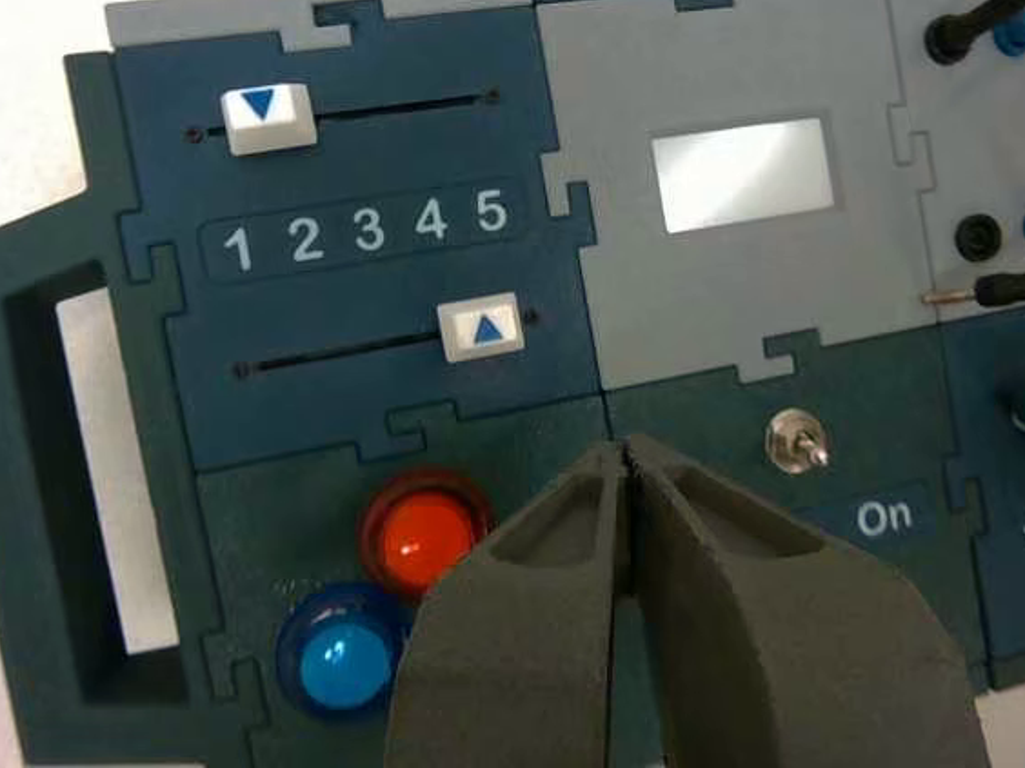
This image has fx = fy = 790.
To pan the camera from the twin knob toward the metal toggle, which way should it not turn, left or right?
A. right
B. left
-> B. left
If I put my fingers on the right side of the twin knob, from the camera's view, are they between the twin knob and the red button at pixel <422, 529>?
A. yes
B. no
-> A. yes
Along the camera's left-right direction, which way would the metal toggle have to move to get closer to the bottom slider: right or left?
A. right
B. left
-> B. left
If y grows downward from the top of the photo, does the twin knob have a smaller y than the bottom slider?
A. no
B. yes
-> B. yes
